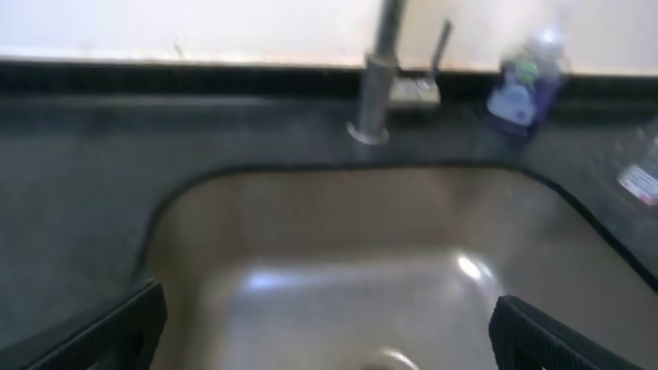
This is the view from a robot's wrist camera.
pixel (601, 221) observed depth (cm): 33.1
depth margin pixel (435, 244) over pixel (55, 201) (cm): 19.6
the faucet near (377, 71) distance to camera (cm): 35.0
